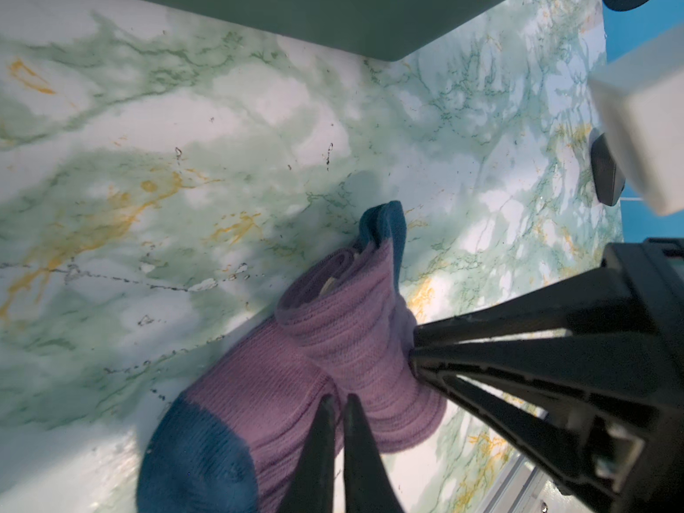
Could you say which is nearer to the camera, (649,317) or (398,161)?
(649,317)

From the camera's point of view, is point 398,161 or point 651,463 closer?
point 651,463

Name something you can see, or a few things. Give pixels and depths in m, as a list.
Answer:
- marbled tabletop (126,155): 0.109 m
- socks (332,352): 0.121 m

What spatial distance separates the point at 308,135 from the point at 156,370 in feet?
0.40

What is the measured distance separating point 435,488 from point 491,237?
18.6cm

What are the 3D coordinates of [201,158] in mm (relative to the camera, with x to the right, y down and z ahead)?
(-60, -40, 124)

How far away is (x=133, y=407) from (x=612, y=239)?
1.990 feet

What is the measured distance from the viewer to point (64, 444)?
0.10m

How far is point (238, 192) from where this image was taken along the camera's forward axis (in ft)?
0.44

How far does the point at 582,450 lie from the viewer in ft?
0.36

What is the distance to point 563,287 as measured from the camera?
115 millimetres

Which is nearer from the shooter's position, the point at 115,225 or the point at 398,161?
the point at 115,225

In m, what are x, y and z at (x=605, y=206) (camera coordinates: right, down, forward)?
(0.391, -0.070, 0.440)

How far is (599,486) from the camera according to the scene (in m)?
0.10

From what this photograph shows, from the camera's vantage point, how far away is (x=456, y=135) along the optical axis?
227 mm

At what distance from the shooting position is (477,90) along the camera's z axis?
0.24 m

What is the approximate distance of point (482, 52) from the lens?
24.6 cm

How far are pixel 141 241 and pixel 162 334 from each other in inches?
1.40
